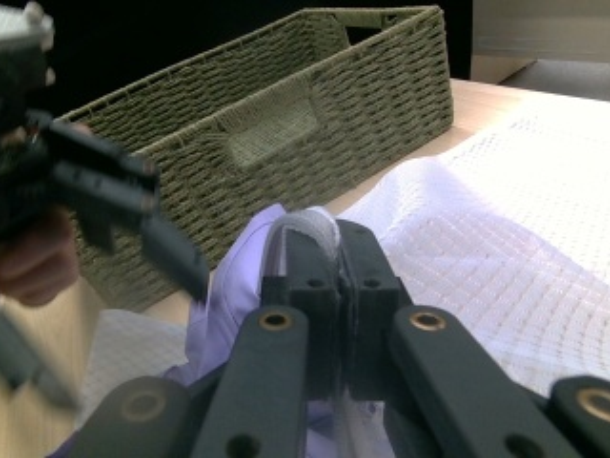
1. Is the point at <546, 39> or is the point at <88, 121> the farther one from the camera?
the point at <546, 39>
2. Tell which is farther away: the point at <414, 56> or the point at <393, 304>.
the point at <414, 56>
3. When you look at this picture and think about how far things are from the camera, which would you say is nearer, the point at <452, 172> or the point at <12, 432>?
the point at <12, 432>
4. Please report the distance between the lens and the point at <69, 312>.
around 37.5cm
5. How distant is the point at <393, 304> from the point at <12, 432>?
around 32.7cm
